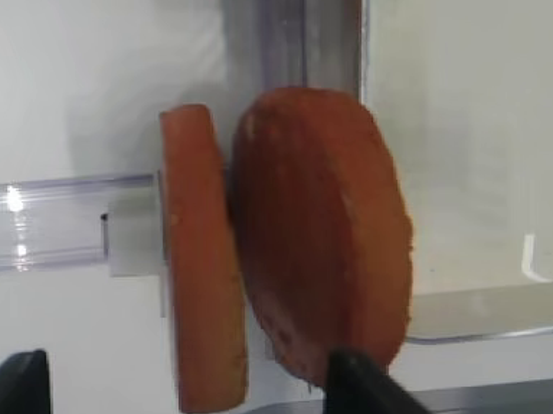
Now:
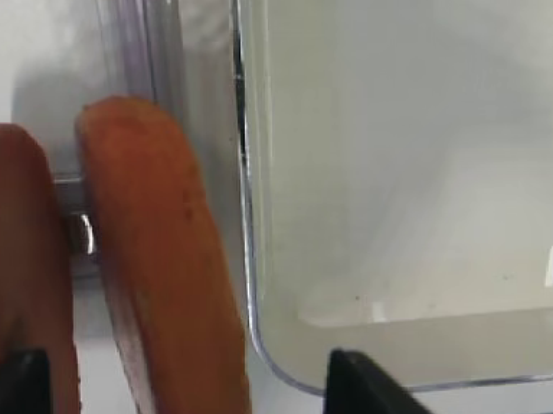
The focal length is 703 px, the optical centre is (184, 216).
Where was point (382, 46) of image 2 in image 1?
[453, 77]
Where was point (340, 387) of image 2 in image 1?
on the gripper
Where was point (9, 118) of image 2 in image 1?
hidden
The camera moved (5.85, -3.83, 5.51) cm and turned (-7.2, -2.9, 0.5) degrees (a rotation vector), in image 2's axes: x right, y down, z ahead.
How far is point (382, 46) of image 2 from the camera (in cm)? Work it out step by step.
In image 1: (453, 77)
Lens distortion: small
Without the rotation = (453, 77) rotated by (7.2, 2.9, -0.5) degrees = (503, -24)
Disparity in x = 503 - 382 = 121 px
Pixels from centre = 503 - 184 = 319 px
Depth = (focal length * move right - pixels from centre * move ahead) / disparity = (703 * 5.85 - 319 * 5.51) / 121 = (4112.55 - 1757.69) / 121 = 2354.86 / 121 = 19.5 cm
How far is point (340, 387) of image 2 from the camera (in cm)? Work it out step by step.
In image 1: it moves with the camera, so can't triangulate
Depth by eye ≈ 10.7 cm
